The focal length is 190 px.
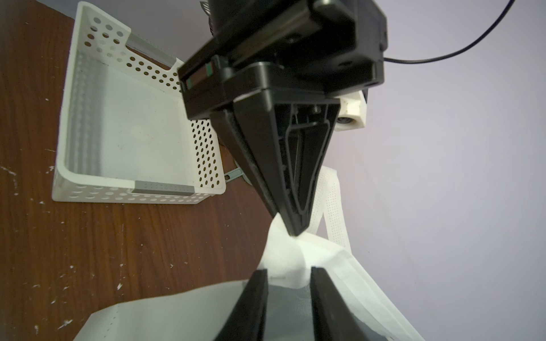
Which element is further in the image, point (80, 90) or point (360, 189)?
point (360, 189)

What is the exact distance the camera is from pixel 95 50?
0.363 m

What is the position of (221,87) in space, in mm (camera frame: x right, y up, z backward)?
(-28, 37, -91)

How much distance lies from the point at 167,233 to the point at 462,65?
27.90 inches

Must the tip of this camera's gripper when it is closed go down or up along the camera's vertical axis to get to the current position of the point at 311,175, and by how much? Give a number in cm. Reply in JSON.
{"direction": "up", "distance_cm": 4.8}

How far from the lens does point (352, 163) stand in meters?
0.542

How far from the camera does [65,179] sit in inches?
8.33

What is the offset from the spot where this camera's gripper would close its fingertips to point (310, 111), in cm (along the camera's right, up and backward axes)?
(1.7, 8.3, -1.7)

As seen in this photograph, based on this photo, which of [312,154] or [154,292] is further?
[154,292]

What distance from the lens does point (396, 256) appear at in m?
0.476

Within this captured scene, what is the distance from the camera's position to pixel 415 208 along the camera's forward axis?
460 millimetres

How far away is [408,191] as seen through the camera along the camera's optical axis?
1.542 feet

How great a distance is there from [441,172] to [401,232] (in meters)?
0.159

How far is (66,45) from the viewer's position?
352 mm

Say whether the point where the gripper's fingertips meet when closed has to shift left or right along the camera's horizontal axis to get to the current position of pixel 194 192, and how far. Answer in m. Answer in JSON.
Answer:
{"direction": "left", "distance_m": 0.146}

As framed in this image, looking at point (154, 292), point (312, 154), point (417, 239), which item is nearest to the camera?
point (312, 154)

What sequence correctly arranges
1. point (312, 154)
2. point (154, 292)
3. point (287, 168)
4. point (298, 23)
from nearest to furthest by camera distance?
point (298, 23) → point (287, 168) → point (312, 154) → point (154, 292)

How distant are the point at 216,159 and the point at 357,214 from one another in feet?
1.290

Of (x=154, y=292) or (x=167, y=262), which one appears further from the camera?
(x=167, y=262)

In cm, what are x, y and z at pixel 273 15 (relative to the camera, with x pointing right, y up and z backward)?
(-0.2, 5.4, -7.0)

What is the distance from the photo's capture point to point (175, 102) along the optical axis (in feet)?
1.651

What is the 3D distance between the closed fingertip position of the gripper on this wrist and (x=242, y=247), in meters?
0.408

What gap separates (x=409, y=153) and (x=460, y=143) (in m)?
0.097

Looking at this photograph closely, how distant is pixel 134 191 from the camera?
10.21 inches

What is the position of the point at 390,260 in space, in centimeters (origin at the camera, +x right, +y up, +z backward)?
(27.7, -21.0, -48.3)

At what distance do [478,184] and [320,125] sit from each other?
0.487 meters

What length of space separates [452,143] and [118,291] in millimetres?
669
